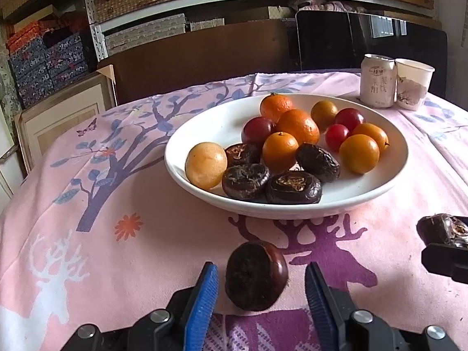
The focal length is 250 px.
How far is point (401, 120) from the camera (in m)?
0.336
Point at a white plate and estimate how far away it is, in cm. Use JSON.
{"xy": [219, 125], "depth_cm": 31.6}
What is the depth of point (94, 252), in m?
0.192
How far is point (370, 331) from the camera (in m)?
0.068
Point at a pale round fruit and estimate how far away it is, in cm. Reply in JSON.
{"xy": [205, 165], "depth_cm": 19.9}
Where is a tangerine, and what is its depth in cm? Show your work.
Location: (296, 123)
Edges: (281, 116), (318, 139)
Apparent size = sqrt((318 - 281)^2 + (139 - 116)^2) = 44 px
True size ≈ 4.4 cm
Depth = focal length * true size / apparent size = 250 * 4.4 / 44 = 25.0 cm
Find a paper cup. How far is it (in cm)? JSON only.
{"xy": [412, 82], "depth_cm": 32.9}
